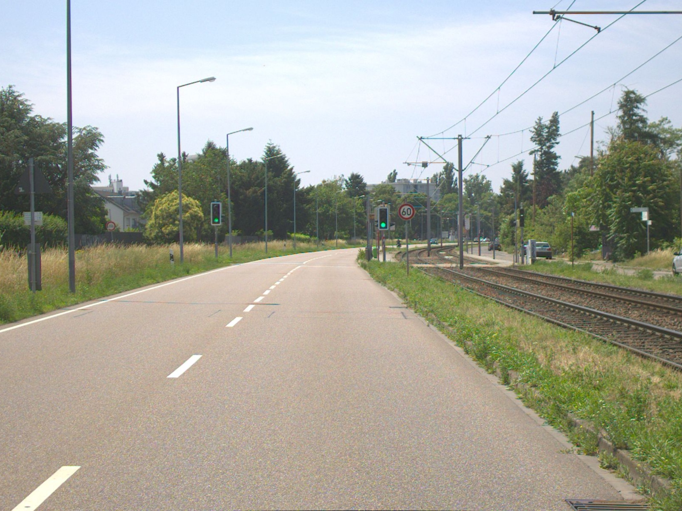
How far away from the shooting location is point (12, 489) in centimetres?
885

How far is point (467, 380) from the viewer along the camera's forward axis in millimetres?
15885

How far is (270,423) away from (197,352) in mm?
7405

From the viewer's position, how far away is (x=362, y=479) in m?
9.26

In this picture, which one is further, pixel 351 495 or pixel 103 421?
pixel 103 421

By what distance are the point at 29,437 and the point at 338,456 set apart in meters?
2.57

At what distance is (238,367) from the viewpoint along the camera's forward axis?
17.2m

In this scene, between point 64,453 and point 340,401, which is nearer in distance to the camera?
point 64,453

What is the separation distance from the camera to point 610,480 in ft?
30.6

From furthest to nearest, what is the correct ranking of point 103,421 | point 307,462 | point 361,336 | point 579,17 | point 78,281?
point 78,281
point 579,17
point 361,336
point 103,421
point 307,462

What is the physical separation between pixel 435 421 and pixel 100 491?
14.0 ft

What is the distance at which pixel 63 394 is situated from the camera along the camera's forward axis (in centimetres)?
1429

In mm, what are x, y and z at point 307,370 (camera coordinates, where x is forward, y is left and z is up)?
(16900, 387, -1326)

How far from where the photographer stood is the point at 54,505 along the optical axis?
8.36 meters

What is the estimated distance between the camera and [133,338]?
2216 cm

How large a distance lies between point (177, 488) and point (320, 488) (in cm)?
87

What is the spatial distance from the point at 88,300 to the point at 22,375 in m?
16.7

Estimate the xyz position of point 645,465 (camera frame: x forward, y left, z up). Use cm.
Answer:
(906, -189, -129)

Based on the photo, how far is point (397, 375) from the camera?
54.0ft

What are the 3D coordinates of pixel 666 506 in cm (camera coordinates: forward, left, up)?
(804, -179, -138)

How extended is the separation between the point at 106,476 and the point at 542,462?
298 cm

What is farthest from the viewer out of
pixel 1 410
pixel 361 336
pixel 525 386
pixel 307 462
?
pixel 361 336

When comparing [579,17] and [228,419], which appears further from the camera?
[579,17]
